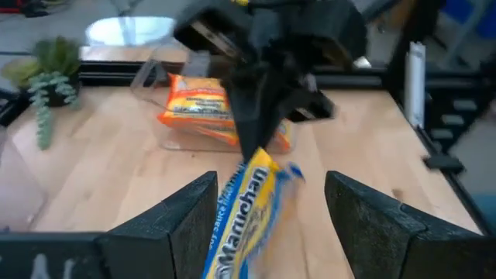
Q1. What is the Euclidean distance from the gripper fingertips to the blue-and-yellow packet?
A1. 93 mm

